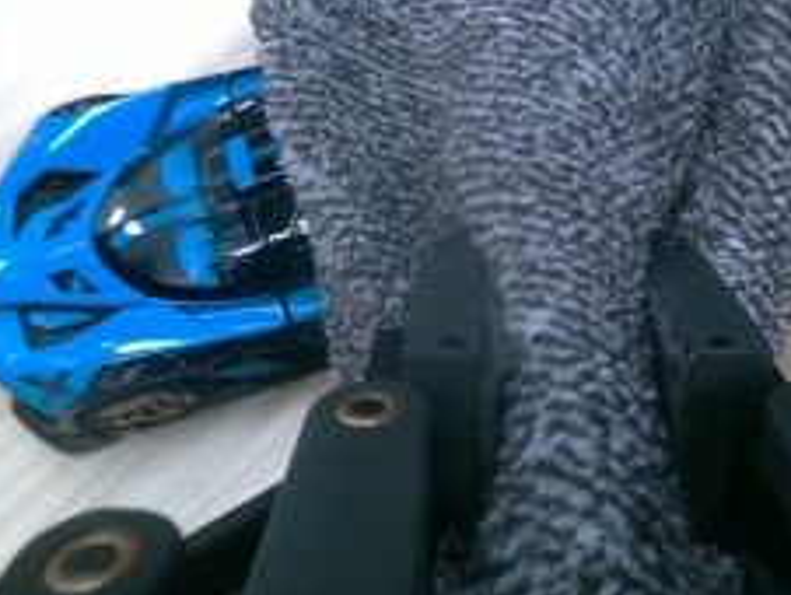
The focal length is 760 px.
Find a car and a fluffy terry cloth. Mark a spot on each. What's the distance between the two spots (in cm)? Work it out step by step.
Car: pixel (138, 292), depth ≈ 14.2 cm
Fluffy terry cloth: pixel (554, 5), depth ≈ 9.5 cm
Offset across the image ≈ 8.3 cm
Depth offset = 14.2 − 9.5 = 4.7 cm
Straight-line distance = √(offset across the image² + depth offset²) = √(8.3² + 4.7²) = 9.5 cm
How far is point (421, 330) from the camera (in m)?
0.07
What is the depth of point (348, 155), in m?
0.10
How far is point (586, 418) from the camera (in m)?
0.07
